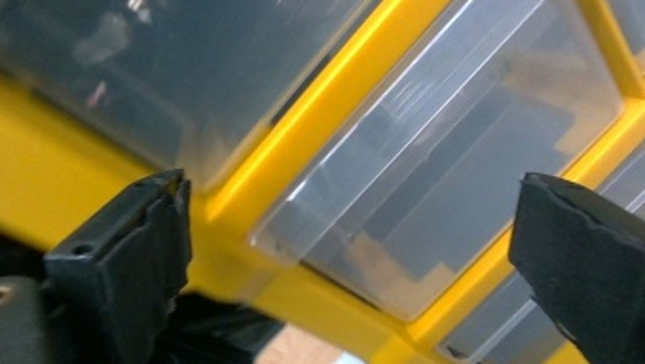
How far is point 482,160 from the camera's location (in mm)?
138

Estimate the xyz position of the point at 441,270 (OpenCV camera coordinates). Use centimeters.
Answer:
(4.3, 3.2, 15.0)

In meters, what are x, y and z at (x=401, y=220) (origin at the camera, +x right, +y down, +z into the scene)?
(0.026, 0.013, 0.137)

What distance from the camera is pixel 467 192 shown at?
0.141m

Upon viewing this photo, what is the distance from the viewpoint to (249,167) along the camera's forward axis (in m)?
0.111

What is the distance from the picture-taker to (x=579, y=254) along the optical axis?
7.9 cm

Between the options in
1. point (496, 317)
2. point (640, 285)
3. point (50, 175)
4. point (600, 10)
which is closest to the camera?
point (640, 285)

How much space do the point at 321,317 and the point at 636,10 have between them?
0.141 m

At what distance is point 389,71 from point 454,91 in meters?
0.018

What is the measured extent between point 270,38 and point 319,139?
0.096 ft

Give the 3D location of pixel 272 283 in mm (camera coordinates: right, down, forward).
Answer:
(-15, 30, 121)

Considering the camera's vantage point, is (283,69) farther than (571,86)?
No

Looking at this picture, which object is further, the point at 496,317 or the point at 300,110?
the point at 496,317

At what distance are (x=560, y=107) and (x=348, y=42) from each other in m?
0.078

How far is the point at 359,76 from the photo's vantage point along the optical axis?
109 millimetres

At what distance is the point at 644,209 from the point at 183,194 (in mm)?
187

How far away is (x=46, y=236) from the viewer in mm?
90

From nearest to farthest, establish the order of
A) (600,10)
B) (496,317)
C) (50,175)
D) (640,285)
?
(640,285)
(50,175)
(600,10)
(496,317)

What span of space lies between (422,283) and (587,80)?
8.8 cm

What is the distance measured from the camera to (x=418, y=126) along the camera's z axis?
0.368 ft

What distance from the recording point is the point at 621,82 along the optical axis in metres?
0.144

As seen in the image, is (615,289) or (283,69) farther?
(283,69)

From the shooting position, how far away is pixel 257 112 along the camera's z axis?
0.113 metres
